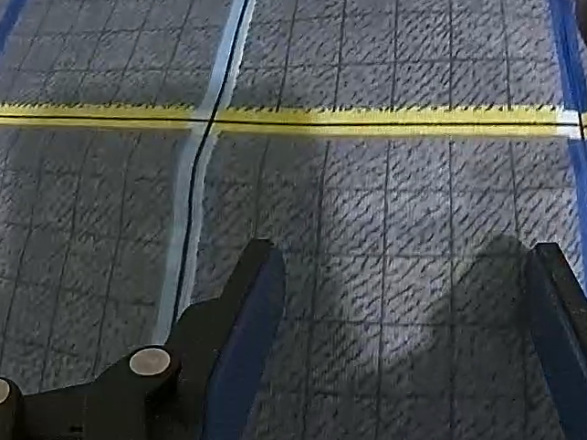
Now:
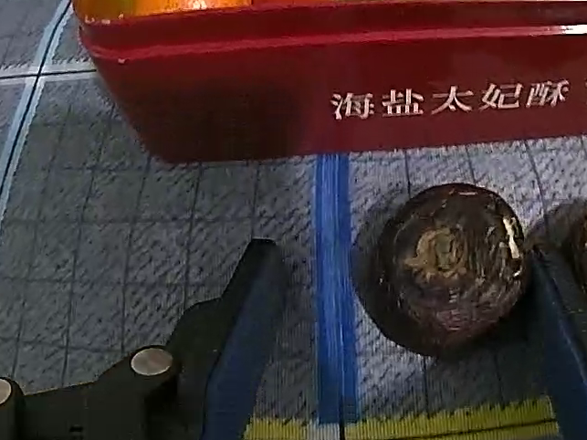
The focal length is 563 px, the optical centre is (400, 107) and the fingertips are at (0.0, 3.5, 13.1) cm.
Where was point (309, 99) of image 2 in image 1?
out of view
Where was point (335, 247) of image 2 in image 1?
[561, 3]
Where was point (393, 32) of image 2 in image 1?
out of view
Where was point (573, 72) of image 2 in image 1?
out of view
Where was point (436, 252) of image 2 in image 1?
out of view
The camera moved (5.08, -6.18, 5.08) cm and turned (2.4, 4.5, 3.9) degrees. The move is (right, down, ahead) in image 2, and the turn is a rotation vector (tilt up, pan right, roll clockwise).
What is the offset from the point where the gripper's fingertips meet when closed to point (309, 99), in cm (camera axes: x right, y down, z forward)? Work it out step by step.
Match in image 1: out of view, so can't triangulate
Depth by eye ≈ 12.6 cm
Right of the camera = (x − centre x) × depth ÷ focal length = (309 − 400) × 12.6 ÷ 563 = -2.0 cm
Down from the camera = (y − centre y) × depth ÷ focal length = (99 − 107) × 12.6 ÷ 563 = -0.2 cm
Offset = (right, down, depth) − fingertips = (-2.0, -0.2, 12.6) − (0.0, 3.5, 13.1) = (-2.0, -3.7, -0.5) cm
Would closing now pinch that exact spot? no
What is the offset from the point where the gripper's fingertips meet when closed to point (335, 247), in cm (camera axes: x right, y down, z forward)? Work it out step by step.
Match in image 1: (561, 3)
Lens distortion: small
Without the rotation = (561, 3) rotated by (-2.4, -4.5, -3.9) degrees = (507, 20)
Disparity in y = 20 − 247 = -227 px
Pixels from centre = 20 − 107 = -87 px
Depth = (focal length × move down − pixels from centre × move ahead) ÷ disparity = (563 × (-6.18) − (-87) × 5.08) ÷ (-227) = (-3479.34 − (-441.96)) ÷ (-227) = -3037.38 ÷ (-227) = 13.4 cm
Right of the camera = (x − centre x) × depth ÷ focal length = (335 − 400) × 13.4 ÷ 563 = -1.5 cm
Down from the camera = (y − centre y) × depth ÷ focal length = (247 − 107) × 13.4 ÷ 563 = 3.3 cm
Offset = (right, down, depth) − fingertips = (-1.5, 3.3, 13.4) − (0.0, 3.5, 13.1) = (-1.5, -0.2, 0.3) cm
Would closing now pinch that exact spot? yes
